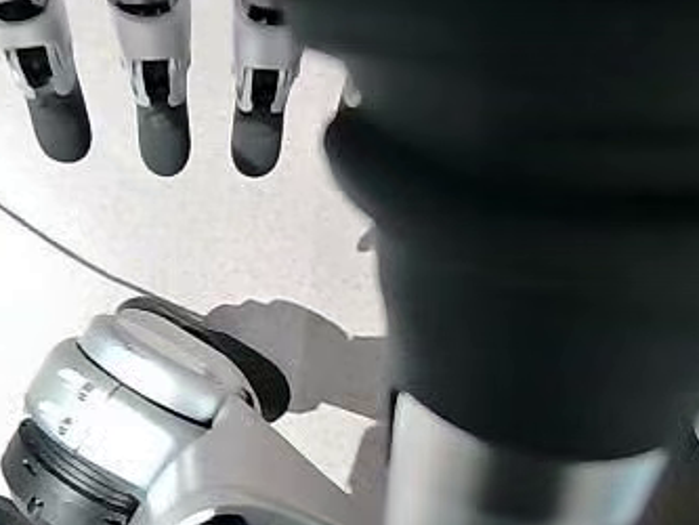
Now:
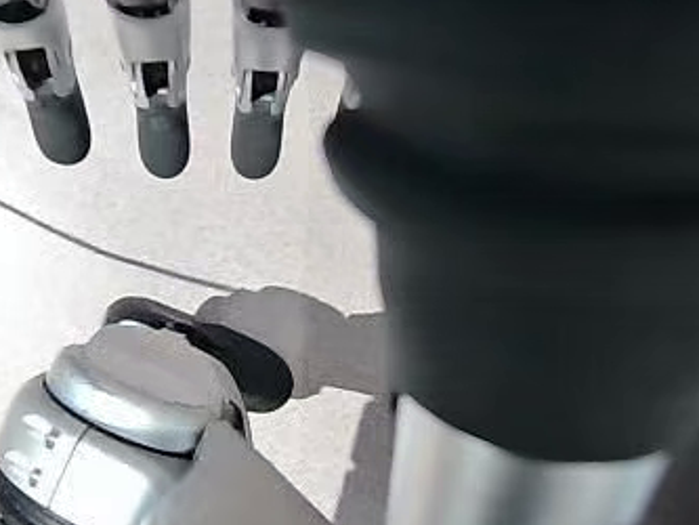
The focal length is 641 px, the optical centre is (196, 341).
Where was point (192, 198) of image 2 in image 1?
[203, 209]
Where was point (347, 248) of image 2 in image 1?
[352, 265]
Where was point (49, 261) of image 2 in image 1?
[65, 259]
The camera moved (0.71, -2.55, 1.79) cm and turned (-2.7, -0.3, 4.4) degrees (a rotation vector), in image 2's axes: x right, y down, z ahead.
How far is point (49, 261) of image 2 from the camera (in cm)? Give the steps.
Match in image 1: (65, 259)
Lens distortion: small
Without the rotation = (65, 259) rotated by (2.7, 0.3, -4.4) degrees = (61, 238)
Shift in y = 238 − 261 = -23 px
Pixels from centre = 238 − 341 = -103 px
Depth = (focal length × move down − pixels from centre × move ahead) / shift = (641 × (-2.55) − (-103) × 1.79) / (-23) = (-1634.55 − (-184.37)) / (-23) = -1450.18 / (-23) = 63.1 cm
